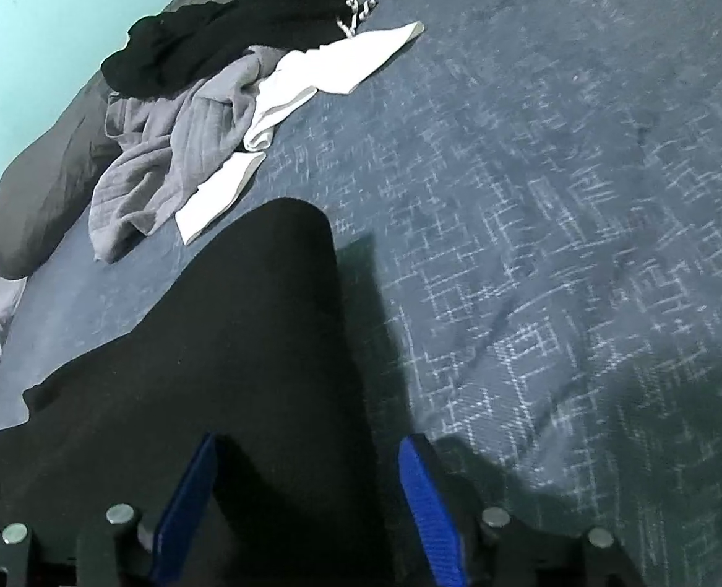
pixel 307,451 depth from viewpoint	113 mm
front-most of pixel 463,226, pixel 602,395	pixel 602,395
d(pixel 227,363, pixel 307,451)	49 mm
